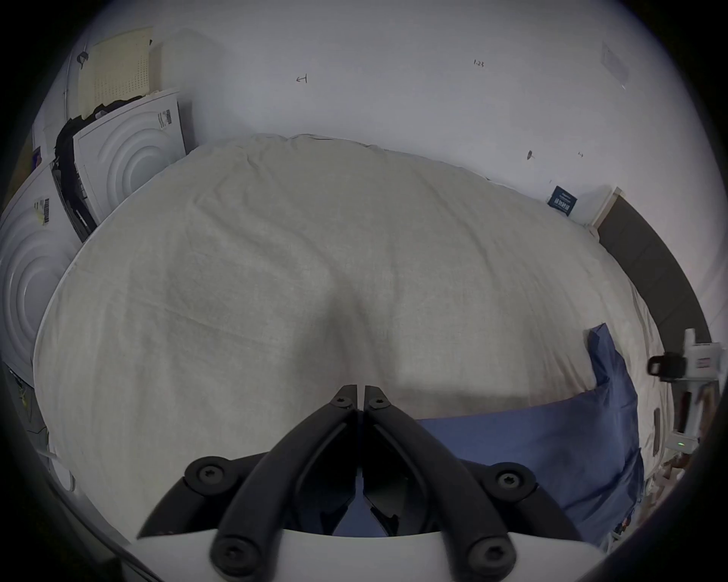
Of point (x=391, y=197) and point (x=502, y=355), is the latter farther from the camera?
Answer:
no
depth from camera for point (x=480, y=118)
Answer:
56.7 cm
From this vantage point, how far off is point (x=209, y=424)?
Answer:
13.4 cm
